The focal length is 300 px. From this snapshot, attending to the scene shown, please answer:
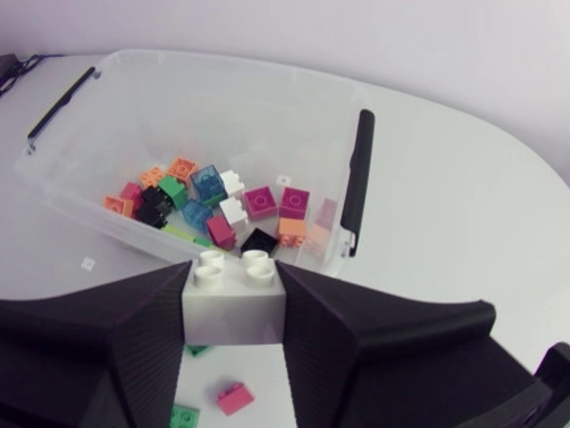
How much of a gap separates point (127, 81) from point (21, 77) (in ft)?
2.120

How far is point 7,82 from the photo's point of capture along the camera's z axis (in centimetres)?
52.7

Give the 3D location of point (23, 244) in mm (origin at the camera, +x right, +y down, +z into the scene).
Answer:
(-384, 56, 321)

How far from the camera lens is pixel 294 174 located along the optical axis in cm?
34.5

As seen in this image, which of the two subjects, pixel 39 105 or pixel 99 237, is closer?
pixel 99 237

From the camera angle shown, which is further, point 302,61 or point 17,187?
point 302,61

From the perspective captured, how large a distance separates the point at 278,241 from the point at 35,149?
26.9 cm

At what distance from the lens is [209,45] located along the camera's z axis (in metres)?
0.531

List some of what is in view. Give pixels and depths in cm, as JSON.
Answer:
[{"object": "black clip handle", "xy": [360, 178], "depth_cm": 18.6}, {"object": "white brick", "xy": [234, 314], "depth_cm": 9.1}]

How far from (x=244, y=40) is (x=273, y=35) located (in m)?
0.061

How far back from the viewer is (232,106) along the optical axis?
28.9 cm

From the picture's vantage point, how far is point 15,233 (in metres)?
0.327

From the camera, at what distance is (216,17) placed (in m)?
0.471

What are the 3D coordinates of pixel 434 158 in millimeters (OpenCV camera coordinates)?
(245, -84, 440)

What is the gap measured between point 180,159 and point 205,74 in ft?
0.466

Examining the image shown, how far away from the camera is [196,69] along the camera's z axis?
26.3 cm

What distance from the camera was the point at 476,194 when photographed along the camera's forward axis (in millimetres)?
412

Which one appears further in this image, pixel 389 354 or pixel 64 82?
pixel 64 82
